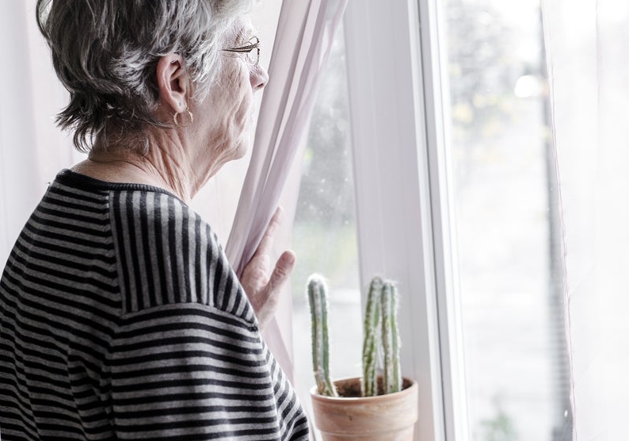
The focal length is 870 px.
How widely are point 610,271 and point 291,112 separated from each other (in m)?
0.53

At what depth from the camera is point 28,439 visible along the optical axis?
3.67ft

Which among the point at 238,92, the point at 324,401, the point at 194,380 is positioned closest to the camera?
the point at 194,380

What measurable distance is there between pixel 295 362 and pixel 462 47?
0.73 metres

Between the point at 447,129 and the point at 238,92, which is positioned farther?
the point at 447,129

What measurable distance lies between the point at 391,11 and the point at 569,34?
55cm

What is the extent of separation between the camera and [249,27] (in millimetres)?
1148

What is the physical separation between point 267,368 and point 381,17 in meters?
0.88

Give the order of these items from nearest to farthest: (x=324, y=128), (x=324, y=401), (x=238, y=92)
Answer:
(x=238, y=92)
(x=324, y=401)
(x=324, y=128)

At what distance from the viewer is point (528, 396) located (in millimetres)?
1624

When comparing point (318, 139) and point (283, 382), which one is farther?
point (318, 139)

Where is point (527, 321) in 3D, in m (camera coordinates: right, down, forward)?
(0.40, 0.19, 1.61)

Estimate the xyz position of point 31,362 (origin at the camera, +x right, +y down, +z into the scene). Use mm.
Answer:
(-325, 163, 1019)

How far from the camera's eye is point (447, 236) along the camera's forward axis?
1614mm

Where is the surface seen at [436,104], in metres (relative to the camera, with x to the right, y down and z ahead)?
(0.23, -0.22, 1.60)

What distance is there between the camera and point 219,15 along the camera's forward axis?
107 centimetres

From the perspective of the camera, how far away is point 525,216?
1600mm

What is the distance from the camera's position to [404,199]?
1632mm

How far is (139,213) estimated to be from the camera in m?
0.95

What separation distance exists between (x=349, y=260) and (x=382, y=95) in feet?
1.13

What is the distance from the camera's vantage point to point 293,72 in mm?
1327

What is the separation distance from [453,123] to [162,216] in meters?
0.84

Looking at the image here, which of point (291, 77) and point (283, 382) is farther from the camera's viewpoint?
point (291, 77)
